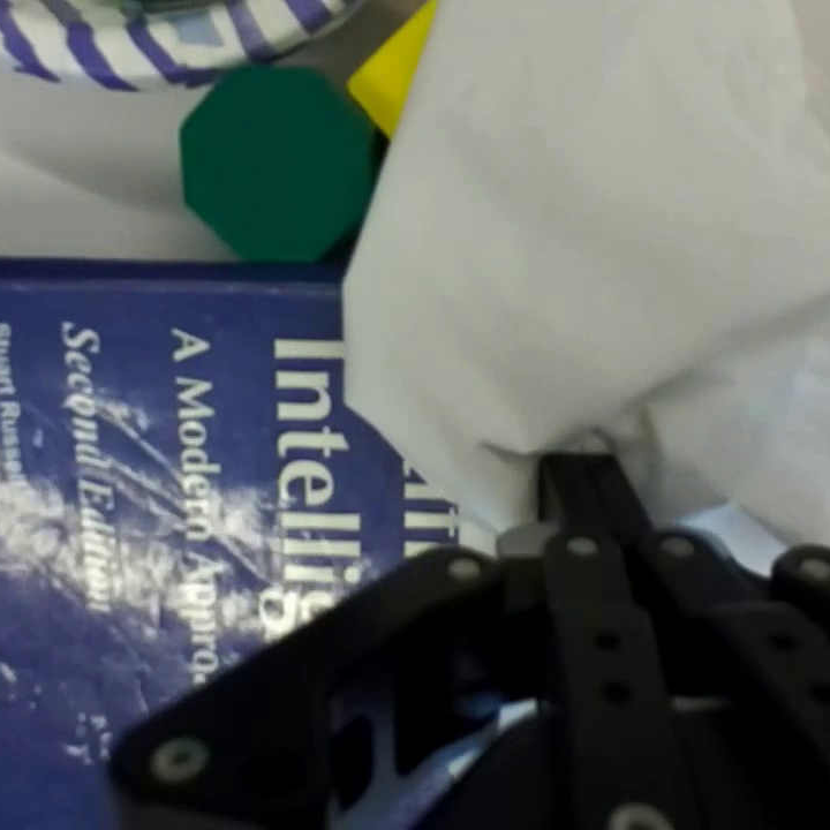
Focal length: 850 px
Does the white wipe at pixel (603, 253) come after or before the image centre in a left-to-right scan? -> after
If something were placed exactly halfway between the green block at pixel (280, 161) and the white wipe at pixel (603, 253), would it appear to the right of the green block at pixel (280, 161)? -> yes
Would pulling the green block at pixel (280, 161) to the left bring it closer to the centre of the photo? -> no
